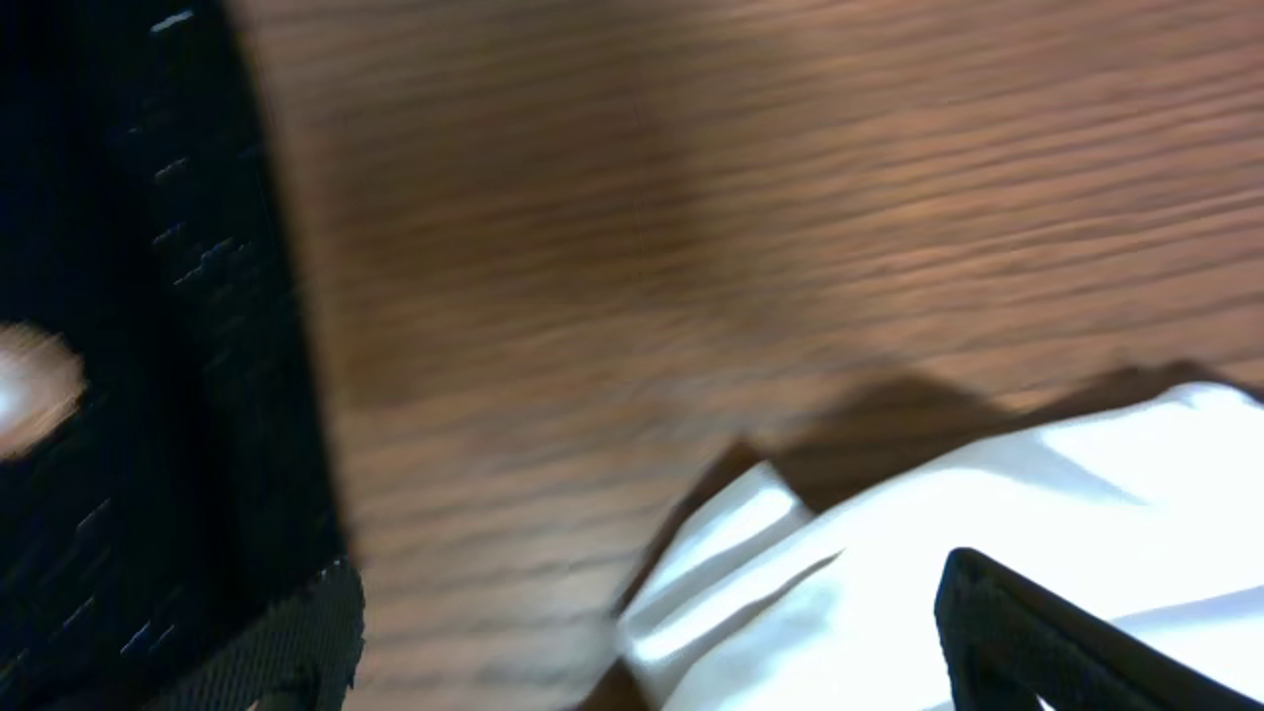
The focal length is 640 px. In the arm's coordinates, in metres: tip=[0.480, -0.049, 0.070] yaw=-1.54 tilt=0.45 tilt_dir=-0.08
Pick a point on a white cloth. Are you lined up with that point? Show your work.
White cloth: at (779, 619)
Going straight down, the gripper lands at: (617, 480)
Gap right in the picture ~ 0.042 m
Gap up in the picture ~ -0.034 m
Picture right, in the arm's axes = (cos(yaw), sin(yaw)) = (cos(-1.54), sin(-1.54)) = (0.031, -1.000)
Picture up, in the arm's axes = (-sin(yaw), cos(yaw)) = (1.000, 0.031)
Move = gap right * picture right + gap up * picture up = 0.042 * (0.031, -1.000) + (-0.034) * (1.000, 0.031) = (-0.033, -0.043) m
New position = tip + move = (0.480, -0.049) + (-0.033, -0.043) = (0.447, -0.092) m
Length of the move = sqrt((-0.033)**2 + (-0.043)**2) = 0.054 m
Lined up (within 0.02 m)? 0.054 >= 0.02, so no
